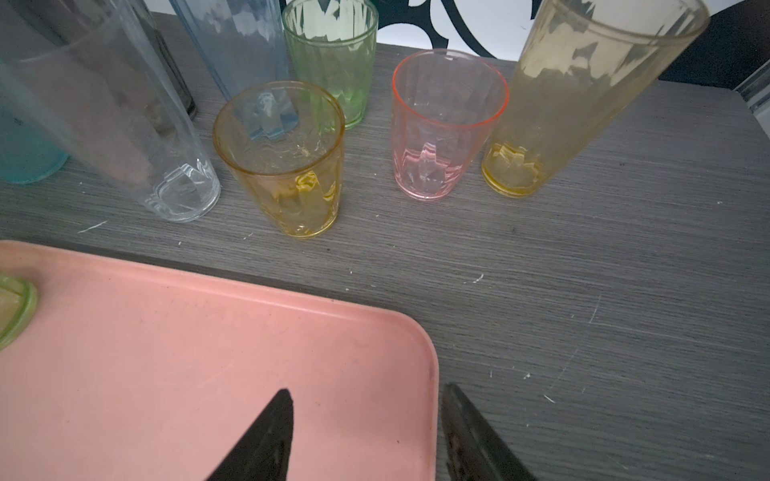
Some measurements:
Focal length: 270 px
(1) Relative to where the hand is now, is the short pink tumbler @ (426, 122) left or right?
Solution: It's right for the short pink tumbler @ (426, 122).
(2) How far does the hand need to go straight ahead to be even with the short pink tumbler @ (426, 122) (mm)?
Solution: 134 mm from the fingertips.
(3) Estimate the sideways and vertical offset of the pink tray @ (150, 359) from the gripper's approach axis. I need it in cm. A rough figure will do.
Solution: You'd move 15 cm to the left and 7 cm down.
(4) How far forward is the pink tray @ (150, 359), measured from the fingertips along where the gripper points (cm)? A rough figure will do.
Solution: I'd say 8 cm.
